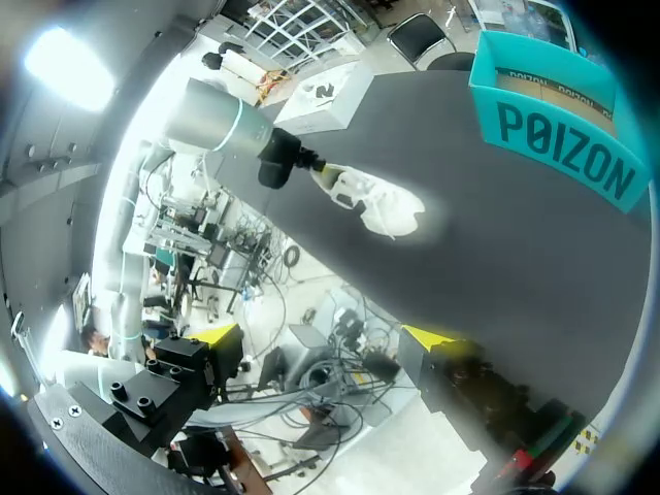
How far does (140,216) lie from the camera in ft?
4.647

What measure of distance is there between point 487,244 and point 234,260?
6.982ft

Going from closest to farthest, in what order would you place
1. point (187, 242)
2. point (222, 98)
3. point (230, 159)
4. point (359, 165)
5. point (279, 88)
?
point (222, 98) → point (359, 165) → point (230, 159) → point (187, 242) → point (279, 88)

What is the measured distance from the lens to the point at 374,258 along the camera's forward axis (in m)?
0.463

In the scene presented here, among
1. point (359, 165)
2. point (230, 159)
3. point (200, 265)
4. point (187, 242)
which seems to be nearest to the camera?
point (359, 165)

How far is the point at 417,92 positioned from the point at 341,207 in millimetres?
435

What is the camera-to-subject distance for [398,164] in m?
0.475

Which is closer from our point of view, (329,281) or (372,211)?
(372,211)

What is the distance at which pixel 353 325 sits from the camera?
3.780 feet

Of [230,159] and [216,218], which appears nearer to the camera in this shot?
[230,159]

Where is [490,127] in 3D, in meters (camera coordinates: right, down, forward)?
(0.327, -0.239, 0.278)

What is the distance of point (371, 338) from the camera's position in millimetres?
1080

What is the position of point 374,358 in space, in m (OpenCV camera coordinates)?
(0.274, 0.569, 1.023)

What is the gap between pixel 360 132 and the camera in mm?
593

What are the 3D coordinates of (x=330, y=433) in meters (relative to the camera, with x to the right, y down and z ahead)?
(0.037, 0.866, 0.756)

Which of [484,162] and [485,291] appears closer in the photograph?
[485,291]

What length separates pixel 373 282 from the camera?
1.478 ft

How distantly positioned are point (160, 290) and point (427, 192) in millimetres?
5079

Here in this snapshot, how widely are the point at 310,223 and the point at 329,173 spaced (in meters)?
0.199

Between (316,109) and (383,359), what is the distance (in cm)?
120.3

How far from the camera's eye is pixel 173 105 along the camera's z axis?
0.633 feet

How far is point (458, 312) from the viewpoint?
316mm

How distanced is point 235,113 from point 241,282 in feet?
7.154
